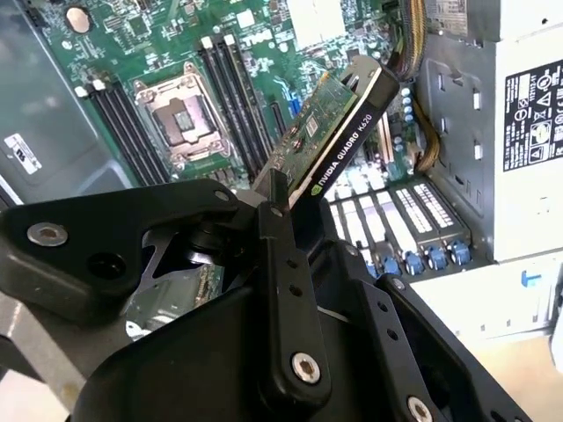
Query: the depth at the point at (37,63)? Give it in cm.
Result: 30.9 cm
Query: distance camera the point at (40,300)
Give it in cm.
Result: 6.1 cm
Query: how far away is the point at (285,211) from the camera in this shot
Give it in cm.
Result: 12.0 cm
Query: Depth check: which is nearer the camera, the point at (319,382) or the point at (56,29)?
Result: The point at (319,382)
Query: which one is more distant the point at (299,320) or the point at (481,211)
Result: The point at (481,211)
